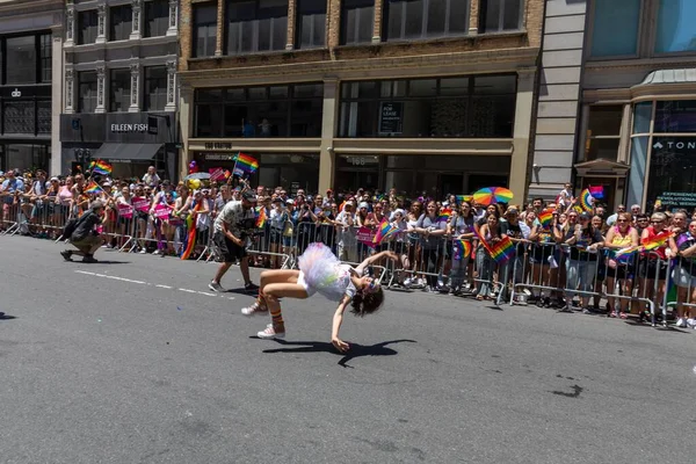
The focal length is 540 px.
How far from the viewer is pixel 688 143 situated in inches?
569

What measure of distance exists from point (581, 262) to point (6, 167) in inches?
1233

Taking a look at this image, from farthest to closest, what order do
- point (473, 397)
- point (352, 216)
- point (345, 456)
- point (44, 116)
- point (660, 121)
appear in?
point (44, 116)
point (660, 121)
point (352, 216)
point (473, 397)
point (345, 456)

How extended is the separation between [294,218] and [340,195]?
861 centimetres

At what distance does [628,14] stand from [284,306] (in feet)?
45.5

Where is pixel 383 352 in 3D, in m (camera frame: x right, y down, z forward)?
(0.38, 1.29, 5.82)

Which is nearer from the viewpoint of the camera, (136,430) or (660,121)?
(136,430)

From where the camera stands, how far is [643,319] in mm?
8211

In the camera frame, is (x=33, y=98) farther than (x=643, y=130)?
Yes

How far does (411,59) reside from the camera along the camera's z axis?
1856 centimetres

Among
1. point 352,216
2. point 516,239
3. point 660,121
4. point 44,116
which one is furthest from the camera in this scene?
point 44,116

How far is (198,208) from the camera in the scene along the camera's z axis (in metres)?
12.7

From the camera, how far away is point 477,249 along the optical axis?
31.7 ft

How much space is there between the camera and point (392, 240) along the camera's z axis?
10.5 m

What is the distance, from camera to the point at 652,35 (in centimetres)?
1514

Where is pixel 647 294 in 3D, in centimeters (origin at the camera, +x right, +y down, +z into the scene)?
(460, 95, 830)

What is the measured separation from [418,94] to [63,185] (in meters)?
11.9

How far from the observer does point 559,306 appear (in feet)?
29.5

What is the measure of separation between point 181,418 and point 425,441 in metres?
1.75

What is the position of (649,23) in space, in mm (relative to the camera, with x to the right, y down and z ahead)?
(8432, -5833, 15141)

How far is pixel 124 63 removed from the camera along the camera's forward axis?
25.3m

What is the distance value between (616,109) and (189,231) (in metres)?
12.6

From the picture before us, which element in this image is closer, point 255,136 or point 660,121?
point 660,121
